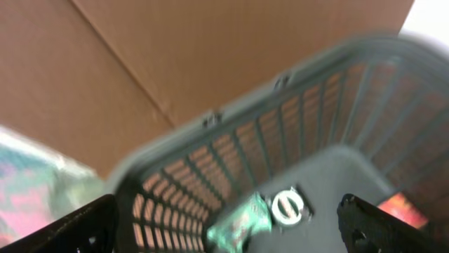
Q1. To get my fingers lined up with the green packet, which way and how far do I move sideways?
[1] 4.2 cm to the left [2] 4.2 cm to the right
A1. 2

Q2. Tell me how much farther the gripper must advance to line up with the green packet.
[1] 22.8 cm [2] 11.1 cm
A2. 1

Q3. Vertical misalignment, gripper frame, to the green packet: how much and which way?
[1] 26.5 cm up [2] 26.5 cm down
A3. 2

